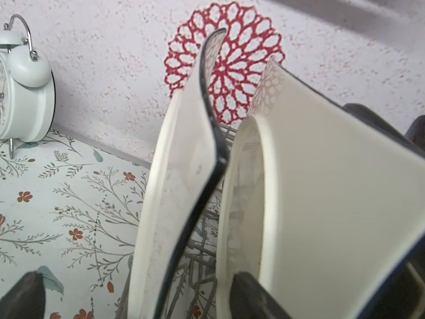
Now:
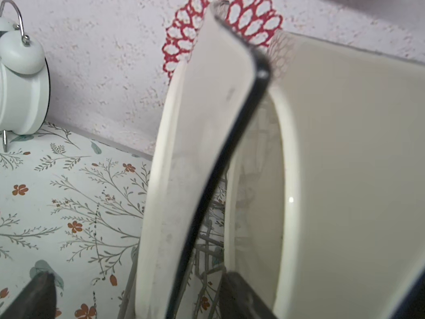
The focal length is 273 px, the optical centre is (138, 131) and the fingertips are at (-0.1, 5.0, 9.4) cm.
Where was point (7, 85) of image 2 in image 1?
[15, 97]
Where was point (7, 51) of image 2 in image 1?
[16, 65]
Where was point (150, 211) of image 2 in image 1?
[145, 222]
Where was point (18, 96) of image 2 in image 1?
[24, 107]
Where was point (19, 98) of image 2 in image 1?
[26, 109]
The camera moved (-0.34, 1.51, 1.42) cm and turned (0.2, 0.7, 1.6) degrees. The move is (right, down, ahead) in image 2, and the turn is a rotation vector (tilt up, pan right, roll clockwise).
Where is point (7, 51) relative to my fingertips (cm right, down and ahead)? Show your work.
In image 1: (16, 65)
Lens distortion: small
Without the rotation = (16, 65) rotated by (-0.2, -0.7, -1.6) degrees = (10, 69)
Disparity in y = 69 − 51 = 18 px
Pixels from centre = 69 − 131 = -62 px
Depth = (focal length × move down − pixels from centre × move ahead) / disparity = (273 × 1.51 − (-62) × 1.42) / 18 = (412.23 − (-88.04)) / 18 = 500.27 / 18 = 27.8 cm
Right of the camera ≈ -13.3 cm
Down from the camera ≈ -7.7 cm
From the fingertips = (right, down, depth) − fingertips = (-13.3, -7.7, 27.8) − (-0.1, 5.0, 9.4) = (-13.2, -12.7, 18.4) cm
Between the fingers? no
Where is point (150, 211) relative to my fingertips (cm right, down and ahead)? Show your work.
In image 1: (145, 222)
Lens distortion: small, but non-square pixels can throw off triangulation
Depth ≈ 10.7 cm
Right of the camera ≈ 0.5 cm
Down from the camera ≈ 2.9 cm
From the fingertips = (right, down, depth) − fingertips = (0.5, 2.9, 10.7) − (-0.1, 5.0, 9.4) = (0.6, -2.1, 1.3) cm
Between the fingers? no
